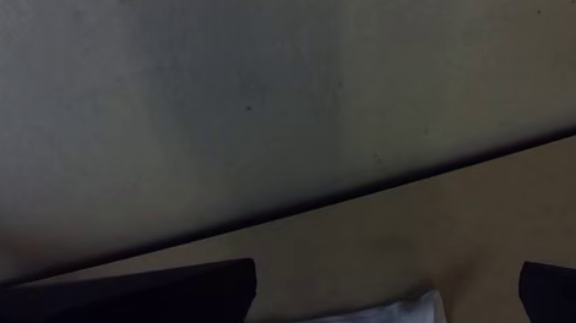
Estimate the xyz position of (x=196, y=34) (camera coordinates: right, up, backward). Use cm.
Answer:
(-4.6, 6.0, -19.6)

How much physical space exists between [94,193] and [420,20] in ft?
0.832

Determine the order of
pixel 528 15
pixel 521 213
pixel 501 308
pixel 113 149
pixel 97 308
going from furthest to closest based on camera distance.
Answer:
1. pixel 113 149
2. pixel 521 213
3. pixel 501 308
4. pixel 528 15
5. pixel 97 308

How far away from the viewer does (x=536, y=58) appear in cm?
20.7

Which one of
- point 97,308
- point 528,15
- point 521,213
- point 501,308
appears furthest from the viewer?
point 521,213

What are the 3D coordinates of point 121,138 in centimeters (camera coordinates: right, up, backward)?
(-10.6, 1.4, -25.1)

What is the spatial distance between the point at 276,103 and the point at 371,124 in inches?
2.37

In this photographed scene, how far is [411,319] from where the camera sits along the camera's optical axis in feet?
0.727

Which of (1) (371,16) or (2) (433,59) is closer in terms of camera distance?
(1) (371,16)

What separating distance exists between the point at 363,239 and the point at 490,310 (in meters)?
0.093

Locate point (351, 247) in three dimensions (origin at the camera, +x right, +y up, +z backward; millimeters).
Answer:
(40, -56, -266)

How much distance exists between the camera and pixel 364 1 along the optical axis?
0.183m

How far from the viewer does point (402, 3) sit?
183 millimetres

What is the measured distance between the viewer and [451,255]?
0.775 feet

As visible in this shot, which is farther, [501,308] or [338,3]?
[501,308]

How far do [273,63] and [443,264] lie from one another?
152mm

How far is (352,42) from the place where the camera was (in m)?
0.203

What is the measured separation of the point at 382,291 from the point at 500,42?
16.2 centimetres

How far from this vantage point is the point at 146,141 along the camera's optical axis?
0.254 metres

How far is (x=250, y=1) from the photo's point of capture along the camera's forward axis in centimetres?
18.3

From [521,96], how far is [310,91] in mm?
132

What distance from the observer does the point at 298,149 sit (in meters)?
0.267

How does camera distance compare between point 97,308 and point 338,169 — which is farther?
point 338,169
